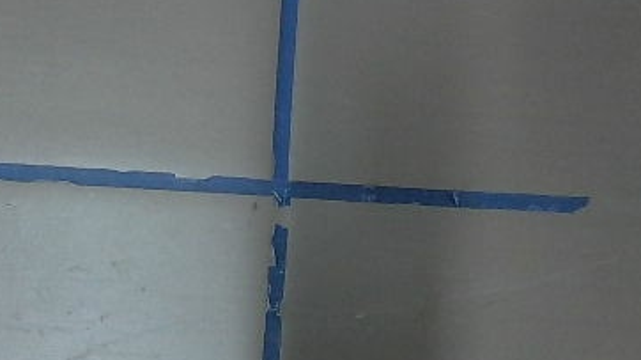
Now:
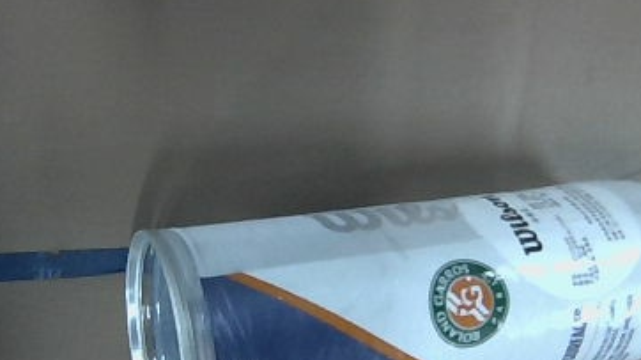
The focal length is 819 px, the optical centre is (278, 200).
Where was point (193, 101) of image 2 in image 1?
[458, 102]
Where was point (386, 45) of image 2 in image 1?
[587, 70]
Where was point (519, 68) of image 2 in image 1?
out of view
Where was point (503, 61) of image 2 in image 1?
out of view
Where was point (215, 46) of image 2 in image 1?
[472, 69]
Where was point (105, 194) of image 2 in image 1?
[402, 154]
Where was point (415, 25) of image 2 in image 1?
[608, 57]
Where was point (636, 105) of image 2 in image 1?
out of view
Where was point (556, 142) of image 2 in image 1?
out of view
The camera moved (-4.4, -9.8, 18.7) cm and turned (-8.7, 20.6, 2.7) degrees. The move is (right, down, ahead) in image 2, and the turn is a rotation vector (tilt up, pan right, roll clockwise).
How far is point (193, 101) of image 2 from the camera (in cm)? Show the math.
Match in image 1: (458, 102)
Lens distortion: small
Corrected for the turn = (458, 102) rotated by (8.7, -20.6, -2.7) degrees = (152, -28)
Disparity in y = -28 - 101 = -129 px
Pixels from centre = -28 - 200 = -228 px
Depth = (focal length · move down - pixels from centre · move ahead) / disparity = (819 · (-9.8) - (-228) · 18.7) / (-129) = (-8026.2 - (-4263.6)) / (-129) = -3762.6 / (-129) = 29.2 cm
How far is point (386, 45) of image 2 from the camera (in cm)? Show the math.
Match in image 1: (587, 70)
Lens distortion: small
Corrected for the turn = (587, 70) rotated by (8.7, -20.6, -2.7) degrees = (275, -57)
Disparity in x = 275 - 386 = -111 px
Pixels from centre = 275 - 278 = -3 px
Depth = (focal length · move right - pixels from centre · move ahead) / disparity = (819 · (-4.4) - (-3) · 18.7) / (-111) = (-3603.6 - (-56.1)) / (-111) = -3547.5 / (-111) = 32.0 cm
